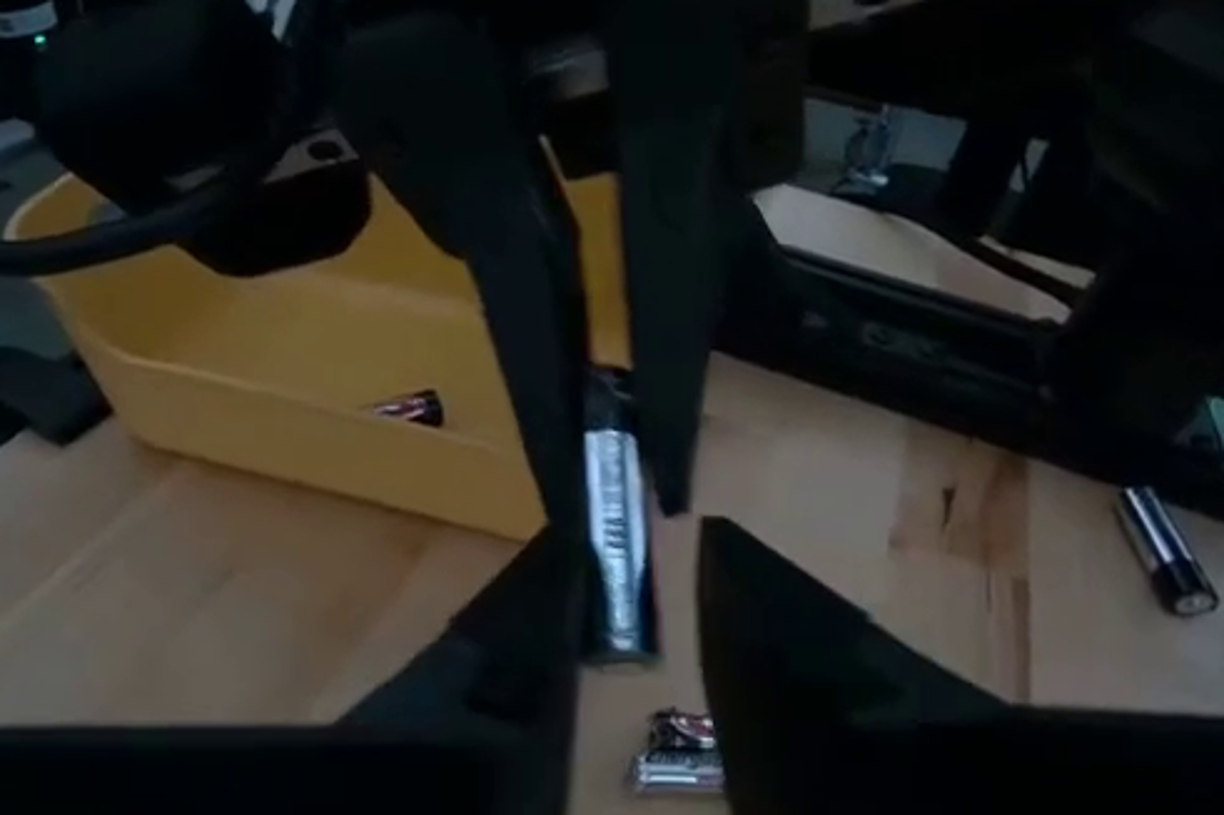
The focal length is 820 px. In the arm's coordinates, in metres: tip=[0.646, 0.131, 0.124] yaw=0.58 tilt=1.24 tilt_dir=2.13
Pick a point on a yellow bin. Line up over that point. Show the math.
Yellow bin: pixel (370, 315)
Going straight down, the gripper lands at: (618, 559)
Gap right in the picture ≈ -0.075 m
Gap up in the picture ≈ 0.223 m
Picture right, in the arm's axes = (cos(yaw), sin(yaw)) = (cos(0.58), sin(0.58)) = (0.836, 0.548)
Picture up, in the arm's axes = (-sin(yaw), cos(yaw)) = (-0.548, 0.836)
Move = gap right × picture right + gap up × picture up = -0.075 × (0.836, 0.548) + 0.223 × (-0.548, 0.836) = (-0.185, 0.145) m
Target = tip + move = (0.646, 0.131) + (-0.185, 0.145) = (0.461, 0.276) m
Distance to move = √((-0.185)² + 0.145²) = 0.235 m
Already lined up (within 0.02 m)? 0.235 ≥ 0.02, so no
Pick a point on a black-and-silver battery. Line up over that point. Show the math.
Black-and-silver battery: pixel (1177, 579)
Going straight down, the gripper lands at: (618, 559)
Gap right in the picture ≈ 0.211 m
Gap up in the picture ≈ 0.102 m (as if seen from straight overhead; perspective puts the point's pixel below the landing spot)
Picture right, in the arm's axes = (cos(yaw), sin(yaw)) = (cos(0.58), sin(0.58)) = (0.836, 0.548)
Picture up, in the arm's axes = (-sin(yaw), cos(yaw)) = (-0.548, 0.836)
Move = gap right × picture right + gap up × picture up = 0.211 × (0.836, 0.548) + 0.102 × (-0.548, 0.836) = (0.120, 0.201) m
Target = tip + move = (0.646, 0.131) + (0.120, 0.201) = (0.766, 0.332) m
Distance to move = √(0.120² + 0.201²) = 0.234 m
Already lined up (within 0.02 m)? 0.234 ≥ 0.02, so no
